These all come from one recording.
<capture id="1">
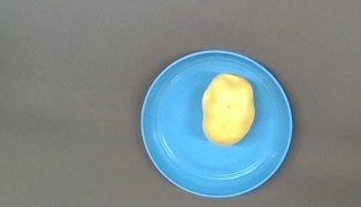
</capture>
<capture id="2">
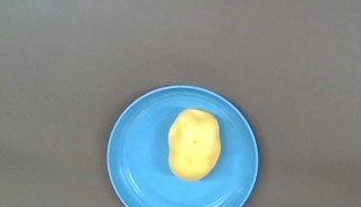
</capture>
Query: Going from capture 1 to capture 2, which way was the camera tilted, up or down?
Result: up
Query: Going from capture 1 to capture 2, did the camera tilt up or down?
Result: up
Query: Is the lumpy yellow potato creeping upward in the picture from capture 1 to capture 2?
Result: no
